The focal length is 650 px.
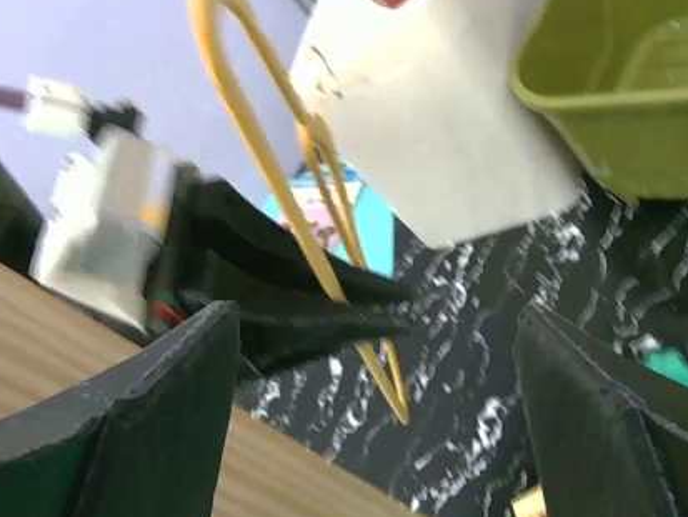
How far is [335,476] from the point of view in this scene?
0.714 ft

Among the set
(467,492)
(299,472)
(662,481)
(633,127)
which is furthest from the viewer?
(467,492)

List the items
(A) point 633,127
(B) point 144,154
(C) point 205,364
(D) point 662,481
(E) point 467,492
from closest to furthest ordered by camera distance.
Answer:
(D) point 662,481 < (C) point 205,364 < (B) point 144,154 < (A) point 633,127 < (E) point 467,492

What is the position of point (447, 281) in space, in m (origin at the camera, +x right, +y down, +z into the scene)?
(0.114, 0.024, 0.712)

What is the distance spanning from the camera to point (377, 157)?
64.9cm

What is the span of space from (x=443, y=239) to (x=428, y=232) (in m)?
0.02

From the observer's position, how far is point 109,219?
0.21 m

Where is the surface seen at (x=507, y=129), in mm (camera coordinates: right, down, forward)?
(150, -119, 588)

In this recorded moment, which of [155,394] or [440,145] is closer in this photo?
[155,394]

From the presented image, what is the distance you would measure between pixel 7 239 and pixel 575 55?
53.7cm

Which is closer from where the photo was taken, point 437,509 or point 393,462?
point 437,509

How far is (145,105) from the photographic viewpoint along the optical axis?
925 millimetres

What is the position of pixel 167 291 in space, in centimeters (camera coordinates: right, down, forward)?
(-6.6, 1.2, 24.9)

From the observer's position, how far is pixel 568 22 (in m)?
0.61

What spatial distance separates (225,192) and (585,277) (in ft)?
1.39

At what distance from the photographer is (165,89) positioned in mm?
938

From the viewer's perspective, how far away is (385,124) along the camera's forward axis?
2.002 feet

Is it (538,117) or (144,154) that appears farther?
(538,117)

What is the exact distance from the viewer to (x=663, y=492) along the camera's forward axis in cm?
6.9

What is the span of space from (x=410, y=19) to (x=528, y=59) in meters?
0.13

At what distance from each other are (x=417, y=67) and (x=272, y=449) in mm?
423

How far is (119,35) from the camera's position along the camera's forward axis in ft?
2.92

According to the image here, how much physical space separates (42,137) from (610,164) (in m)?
0.69
